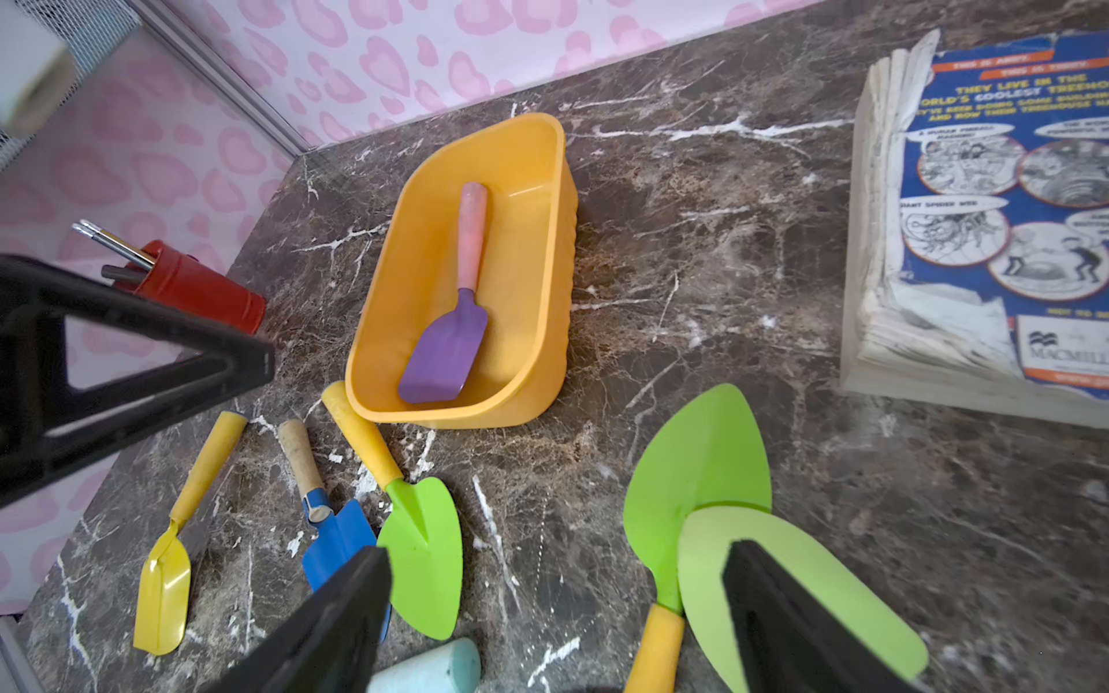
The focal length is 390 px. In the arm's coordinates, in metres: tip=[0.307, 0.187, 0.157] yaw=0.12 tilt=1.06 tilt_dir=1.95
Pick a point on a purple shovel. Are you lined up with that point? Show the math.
Purple shovel: pixel (441, 362)
Going straight down, the gripper lands at: (659, 584)
Error right in the picture ≈ -0.151 m
Error up in the picture ≈ 0.143 m
Picture right, in the arm's axes = (cos(yaw), sin(yaw)) = (cos(0.12), sin(0.12)) = (0.993, 0.120)
Picture up, in the arm's axes = (-sin(yaw), cos(yaw)) = (-0.120, 0.993)
Move = error right · picture right + error up · picture up = -0.151 · (0.993, 0.120) + 0.143 · (-0.120, 0.993) = (-0.167, 0.124) m
Target = tip + move = (0.307, 0.187) + (-0.167, 0.124) = (0.140, 0.311) m
Length of the move = √((-0.167)² + 0.124²) = 0.208 m
Lined up (within 0.02 m)? 0.208 ≥ 0.02, so no
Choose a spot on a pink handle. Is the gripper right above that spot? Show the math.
Pink handle: pixel (475, 196)
Going straight down, the gripper lands at: (659, 584)
Error right in the picture ≈ -0.122 m
Error up in the picture ≈ 0.291 m
Picture right, in the arm's axes = (cos(yaw), sin(yaw)) = (cos(0.12), sin(0.12)) = (0.993, 0.120)
Picture up, in the arm's axes = (-sin(yaw), cos(yaw)) = (-0.120, 0.993)
Move = error right · picture right + error up · picture up = -0.122 · (0.993, 0.120) + 0.291 · (-0.120, 0.993) = (-0.156, 0.274) m
Target = tip + move = (0.307, 0.187) + (-0.156, 0.274) = (0.151, 0.461) m
Length of the move = √((-0.156)² + 0.274²) = 0.315 m
Lined up (within 0.02 m)? 0.315 ≥ 0.02, so no
